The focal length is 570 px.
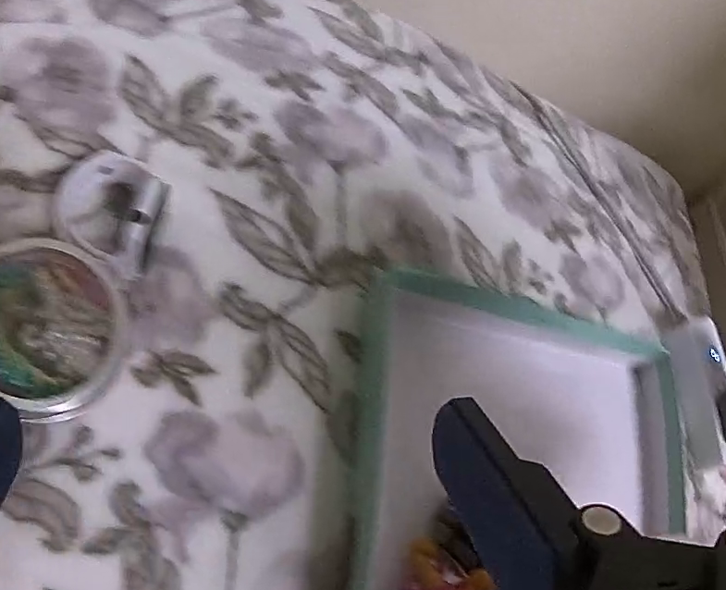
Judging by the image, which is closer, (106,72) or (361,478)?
(361,478)

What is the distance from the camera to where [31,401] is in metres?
0.164

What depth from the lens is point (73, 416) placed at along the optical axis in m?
0.198

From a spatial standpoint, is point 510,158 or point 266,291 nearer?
point 266,291

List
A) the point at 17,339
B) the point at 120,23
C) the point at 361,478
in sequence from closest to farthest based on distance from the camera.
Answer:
the point at 17,339 → the point at 361,478 → the point at 120,23

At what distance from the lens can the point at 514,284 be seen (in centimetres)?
34.6

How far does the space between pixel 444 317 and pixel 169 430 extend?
6.02 inches

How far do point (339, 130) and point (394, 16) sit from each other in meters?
0.167

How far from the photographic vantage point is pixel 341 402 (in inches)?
10.12

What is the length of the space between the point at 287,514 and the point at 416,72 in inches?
12.41

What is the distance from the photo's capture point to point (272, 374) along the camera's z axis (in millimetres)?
247

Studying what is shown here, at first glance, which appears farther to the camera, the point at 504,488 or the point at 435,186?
the point at 435,186

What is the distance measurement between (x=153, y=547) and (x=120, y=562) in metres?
0.014

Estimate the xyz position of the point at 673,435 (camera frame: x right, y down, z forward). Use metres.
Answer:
(0.211, 0.093, 0.330)

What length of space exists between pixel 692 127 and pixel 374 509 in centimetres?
53.0

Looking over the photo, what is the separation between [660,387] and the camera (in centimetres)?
35.1

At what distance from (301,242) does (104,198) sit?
0.326 ft

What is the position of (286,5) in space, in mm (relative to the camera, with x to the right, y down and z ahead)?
(-46, -204, 362)

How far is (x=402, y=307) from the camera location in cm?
29.0

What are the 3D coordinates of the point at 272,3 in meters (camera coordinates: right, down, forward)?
(-0.056, -0.203, 0.357)

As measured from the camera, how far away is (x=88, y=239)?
23.0 cm

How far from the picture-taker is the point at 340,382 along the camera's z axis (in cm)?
26.1

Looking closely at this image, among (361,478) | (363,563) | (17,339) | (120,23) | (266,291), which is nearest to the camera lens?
(17,339)
